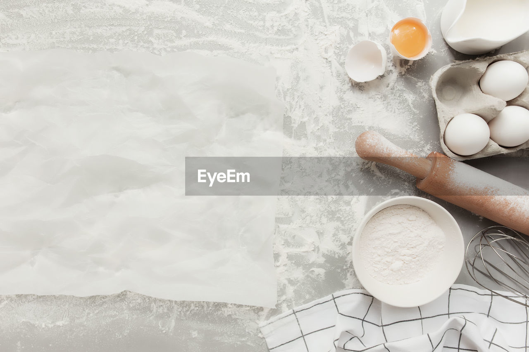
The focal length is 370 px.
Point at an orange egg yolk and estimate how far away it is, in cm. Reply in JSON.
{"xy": [409, 38], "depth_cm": 40.2}
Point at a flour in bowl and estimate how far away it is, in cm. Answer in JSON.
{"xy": [401, 244], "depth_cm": 38.9}
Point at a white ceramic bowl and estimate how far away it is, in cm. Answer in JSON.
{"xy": [433, 277], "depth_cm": 39.1}
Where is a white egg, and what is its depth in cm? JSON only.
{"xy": [466, 134], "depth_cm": 36.7}
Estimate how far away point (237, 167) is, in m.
0.414
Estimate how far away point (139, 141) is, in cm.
40.9
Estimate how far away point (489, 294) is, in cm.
40.9
